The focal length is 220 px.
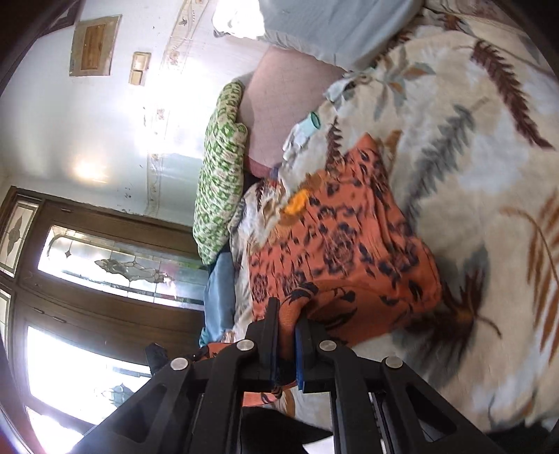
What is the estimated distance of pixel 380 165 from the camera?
0.906 feet

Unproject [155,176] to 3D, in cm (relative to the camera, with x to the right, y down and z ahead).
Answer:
(-79.0, -42.9, 110.5)

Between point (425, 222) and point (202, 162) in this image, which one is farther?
point (202, 162)

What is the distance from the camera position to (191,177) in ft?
3.805

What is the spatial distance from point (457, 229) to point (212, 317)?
84.5 cm

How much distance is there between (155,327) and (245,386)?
1337mm

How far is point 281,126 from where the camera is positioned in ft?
1.848

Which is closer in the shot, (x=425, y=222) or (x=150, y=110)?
(x=425, y=222)

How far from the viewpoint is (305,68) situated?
40.5cm

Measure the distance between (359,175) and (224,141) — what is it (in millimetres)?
452

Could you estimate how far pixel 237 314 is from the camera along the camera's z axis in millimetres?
703

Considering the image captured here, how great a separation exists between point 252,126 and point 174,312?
1.147m

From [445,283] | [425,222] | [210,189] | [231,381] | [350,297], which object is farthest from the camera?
[210,189]

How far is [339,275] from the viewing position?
30.6 centimetres

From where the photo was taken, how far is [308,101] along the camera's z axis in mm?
481

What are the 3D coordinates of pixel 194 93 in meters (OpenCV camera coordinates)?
(-0.384, -0.652, 0.687)

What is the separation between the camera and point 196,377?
6.1 centimetres

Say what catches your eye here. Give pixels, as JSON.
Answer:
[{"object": "blanket", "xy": [489, 175]}, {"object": "wooden glass door", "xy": [87, 279]}]
